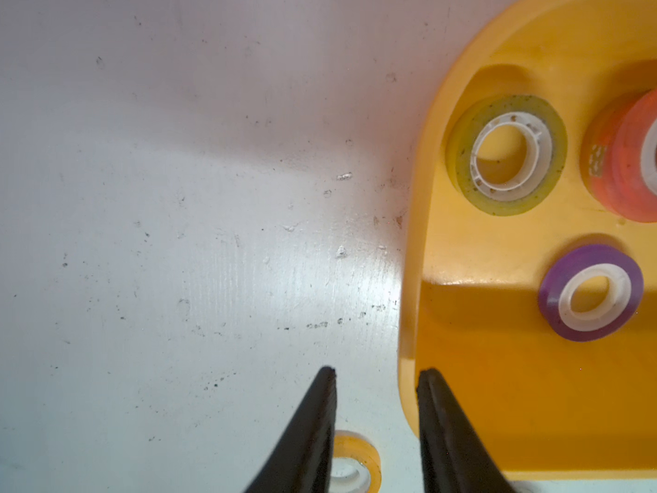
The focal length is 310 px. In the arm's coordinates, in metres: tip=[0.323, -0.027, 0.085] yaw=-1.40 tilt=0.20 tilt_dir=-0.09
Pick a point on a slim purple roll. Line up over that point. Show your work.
Slim purple roll: pixel (595, 254)
Where the gripper would land: (367, 271)
Gap right in the image ≈ 0.119 m
Gap up in the image ≈ 0.009 m
Image right, in the arm's axes = (cos(yaw), sin(yaw)) = (cos(-1.40), sin(-1.40)) = (0.170, -0.985)
Image up, in the arm's axes = (-sin(yaw), cos(yaw)) = (0.985, 0.170)
Move = gap right × image right + gap up × image up = 0.119 × (0.170, -0.985) + 0.009 × (0.985, 0.170) = (0.029, -0.116) m
Goal = tip + move = (0.323, -0.027) + (0.029, -0.116) = (0.352, -0.143) m
Length of the move = √(0.029² + (-0.116)²) = 0.120 m
Lined up to begin with (within 0.02 m)? 0.120 ≥ 0.02, so no
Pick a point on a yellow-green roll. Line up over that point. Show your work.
Yellow-green roll: pixel (502, 192)
Where the gripper would land: (367, 271)
Gap right in the image ≈ 0.063 m
Gap up in the image ≈ 0.042 m
Image right, in the arm's axes = (cos(yaw), sin(yaw)) = (cos(-1.40), sin(-1.40)) = (0.170, -0.985)
Image up, in the arm's axes = (-sin(yaw), cos(yaw)) = (0.985, 0.170)
Move = gap right × image right + gap up × image up = 0.063 × (0.170, -0.985) + 0.042 × (0.985, 0.170) = (0.052, -0.055) m
Goal = tip + move = (0.323, -0.027) + (0.052, -0.055) = (0.375, -0.082) m
Length of the move = √(0.052² + (-0.055)²) = 0.076 m
Lined up to begin with (within 0.02 m)? 0.076 ≥ 0.02, so no
